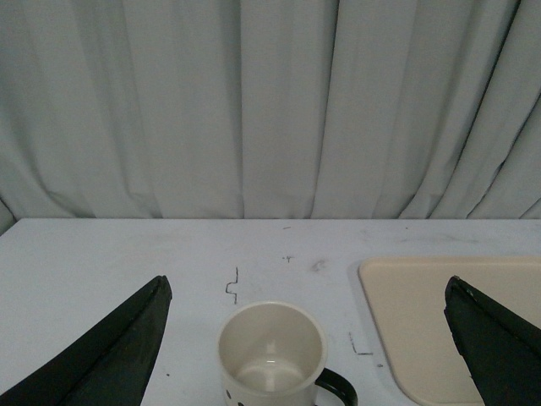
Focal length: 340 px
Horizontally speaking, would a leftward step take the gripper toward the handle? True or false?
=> False
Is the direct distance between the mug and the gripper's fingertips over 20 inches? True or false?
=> False
